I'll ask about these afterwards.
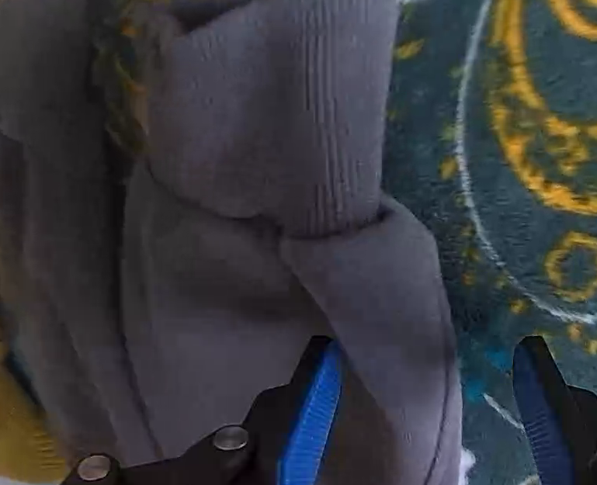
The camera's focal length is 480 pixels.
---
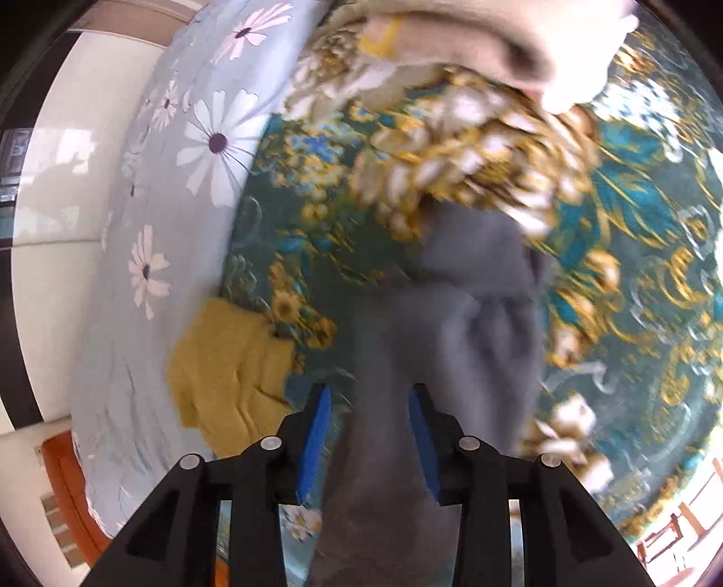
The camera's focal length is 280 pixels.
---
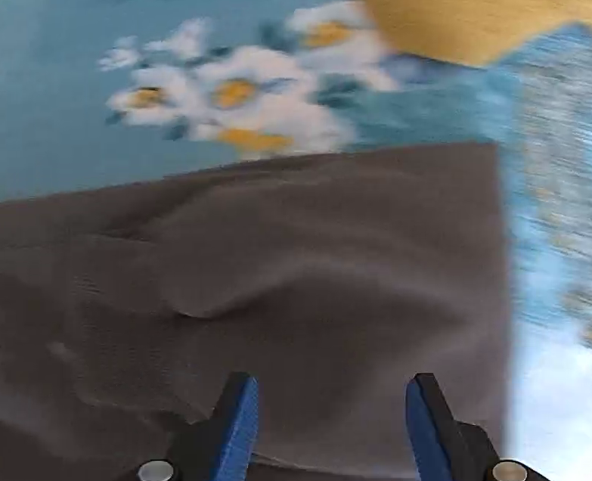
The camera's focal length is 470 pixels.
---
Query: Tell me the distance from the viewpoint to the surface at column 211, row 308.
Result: roughly 9.7 inches
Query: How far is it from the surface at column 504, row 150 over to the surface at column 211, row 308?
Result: roughly 7.6 inches
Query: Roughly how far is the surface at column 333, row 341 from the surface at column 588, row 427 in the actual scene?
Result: roughly 6.6 inches
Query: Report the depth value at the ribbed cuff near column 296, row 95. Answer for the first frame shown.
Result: roughly 4.2 inches
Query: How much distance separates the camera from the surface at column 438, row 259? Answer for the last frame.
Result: roughly 9.6 inches
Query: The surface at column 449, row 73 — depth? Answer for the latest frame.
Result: roughly 10.6 inches
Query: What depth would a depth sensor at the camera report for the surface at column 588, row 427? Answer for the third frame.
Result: roughly 8.8 inches
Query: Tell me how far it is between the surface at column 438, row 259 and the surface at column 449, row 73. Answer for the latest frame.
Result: roughly 4.7 inches
